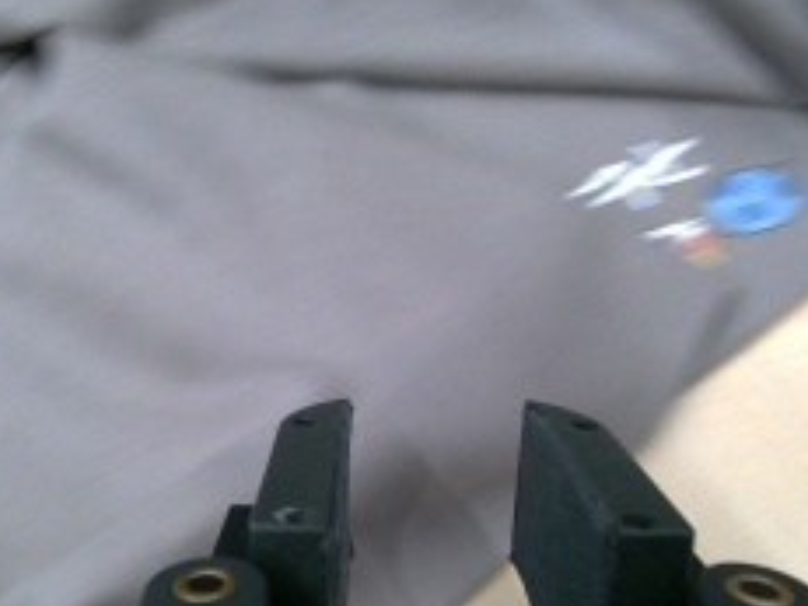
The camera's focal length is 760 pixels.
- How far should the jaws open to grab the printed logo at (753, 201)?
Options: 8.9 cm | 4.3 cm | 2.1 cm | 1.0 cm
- 2.1 cm
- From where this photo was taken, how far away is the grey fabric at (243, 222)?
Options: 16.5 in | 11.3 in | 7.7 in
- 7.7 in
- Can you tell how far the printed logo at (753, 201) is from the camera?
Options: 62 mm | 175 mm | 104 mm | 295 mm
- 175 mm
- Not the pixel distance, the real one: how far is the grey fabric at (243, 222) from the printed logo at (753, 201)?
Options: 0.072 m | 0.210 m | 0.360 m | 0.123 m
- 0.123 m
